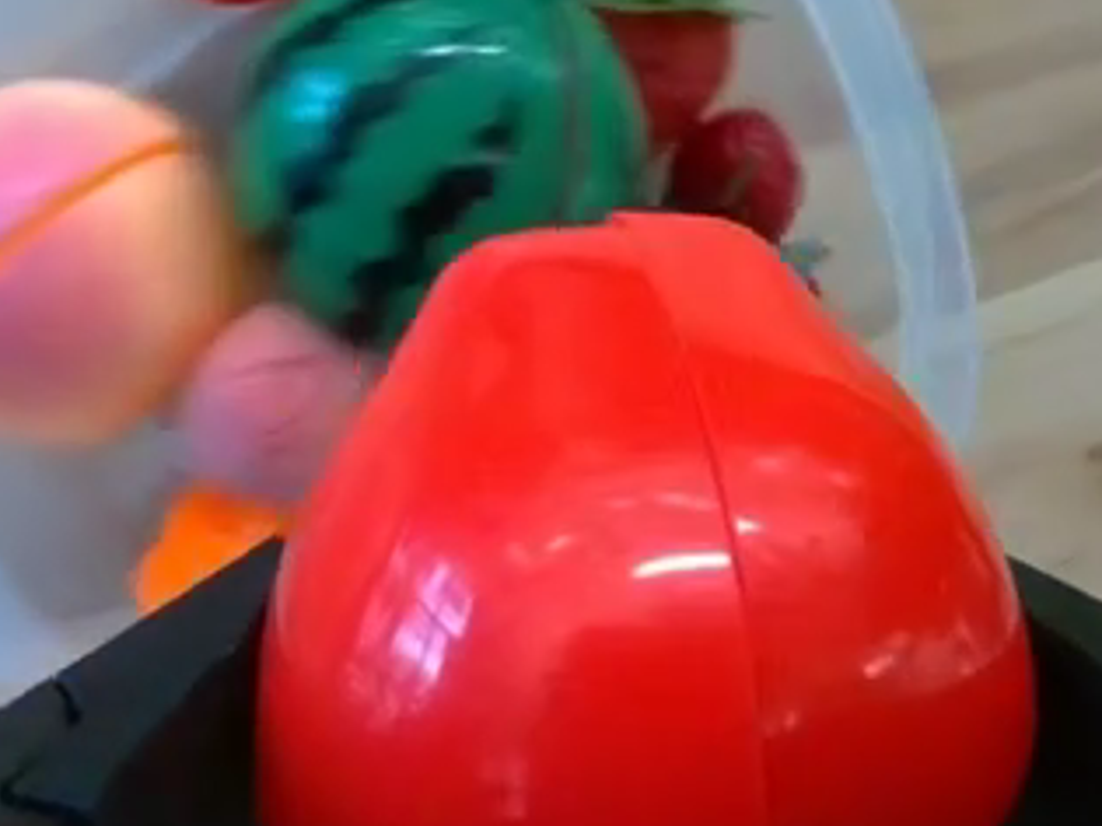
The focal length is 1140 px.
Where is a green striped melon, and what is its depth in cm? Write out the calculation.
Pixel: (439, 131)
Endpoints: (245, 224), (597, 23)
Size in the image = sqrt((597 - 245)**2 + (224 - 23)**2) = 405 px
True size ~ 6.0 cm
Distance = focal length * true size / size in the image = 1140 * 6.0 / 405 = 16.9 cm
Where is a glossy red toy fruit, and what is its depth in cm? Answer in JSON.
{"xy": [648, 705], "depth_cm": 6.7}
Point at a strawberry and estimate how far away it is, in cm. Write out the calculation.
Pixel: (732, 166)
Endpoints: (676, 147), (800, 186)
Size in the image = sqrt((800 - 676)**2 + (186 - 147)**2) = 130 px
True size ~ 2.6 cm
Distance = focal length * true size / size in the image = 1140 * 2.6 / 130 = 22.8 cm
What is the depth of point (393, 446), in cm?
8.0
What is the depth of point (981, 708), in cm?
7.4
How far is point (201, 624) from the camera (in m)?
0.083
